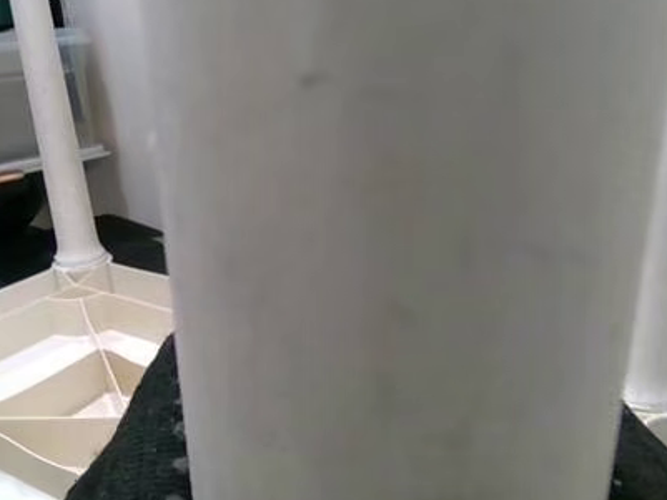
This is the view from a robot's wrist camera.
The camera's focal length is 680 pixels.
From the viewpoint of this photo, the point at (554,30) is 2.0 inches away.
The point at (5,188) is farther from the camera than the point at (266,419) by 25.1 inches.
Subtracting the depth of the point at (385,308) from that of the point at (127,346) gives 15.8 inches.
In the real scene, the point at (5,188) and the point at (385,308) are separated by 28.9 inches, point to point.
In the real scene, the point at (554,30) and the point at (433,40) are separated by 0.4 inches, point to point.
Taking depth into account, the point at (266,419) and the point at (127,346) are 16.7 inches apart.
The depth of the point at (253,454) is 2.3 inches.
The distance between the lens and the point at (433,40) is 2.0 inches.
